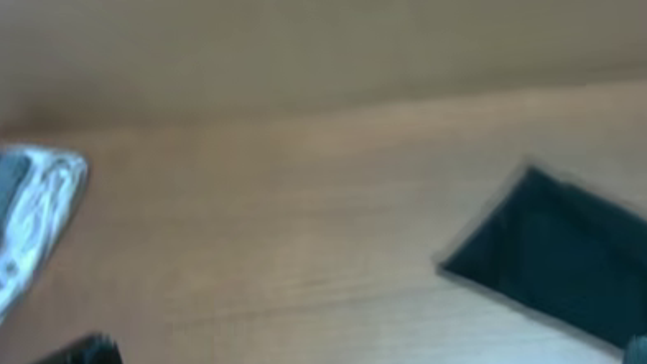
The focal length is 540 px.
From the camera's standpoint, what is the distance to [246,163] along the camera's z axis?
2.419 feet

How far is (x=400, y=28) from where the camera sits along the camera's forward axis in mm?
617

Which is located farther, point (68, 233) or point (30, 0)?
point (68, 233)

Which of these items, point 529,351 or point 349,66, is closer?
point 529,351

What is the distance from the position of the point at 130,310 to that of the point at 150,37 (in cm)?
33.6

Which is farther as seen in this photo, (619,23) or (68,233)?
(68,233)

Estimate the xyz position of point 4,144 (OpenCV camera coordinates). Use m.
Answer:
(-0.536, -0.065, 0.946)

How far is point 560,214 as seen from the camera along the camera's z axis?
52.3 cm

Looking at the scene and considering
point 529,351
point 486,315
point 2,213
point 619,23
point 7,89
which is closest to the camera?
point 529,351

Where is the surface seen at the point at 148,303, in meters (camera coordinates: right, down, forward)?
(-0.207, 0.146, 0.663)

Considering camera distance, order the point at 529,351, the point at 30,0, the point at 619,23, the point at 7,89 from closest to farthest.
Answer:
the point at 529,351 < the point at 619,23 < the point at 30,0 < the point at 7,89

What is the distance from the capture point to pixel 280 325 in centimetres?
59.0

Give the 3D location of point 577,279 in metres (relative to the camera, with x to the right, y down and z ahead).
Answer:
(0.243, 0.093, 0.493)

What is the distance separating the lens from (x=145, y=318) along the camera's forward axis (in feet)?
2.14

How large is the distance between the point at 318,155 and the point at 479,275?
10.56 inches

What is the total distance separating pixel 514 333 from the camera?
50.3cm

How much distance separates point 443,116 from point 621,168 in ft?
0.72

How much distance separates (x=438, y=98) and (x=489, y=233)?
0.22 metres

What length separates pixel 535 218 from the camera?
0.53m

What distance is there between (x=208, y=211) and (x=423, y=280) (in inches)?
11.93

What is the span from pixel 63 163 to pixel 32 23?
0.652ft

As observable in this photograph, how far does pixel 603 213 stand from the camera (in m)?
0.51

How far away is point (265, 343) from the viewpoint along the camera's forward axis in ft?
1.92
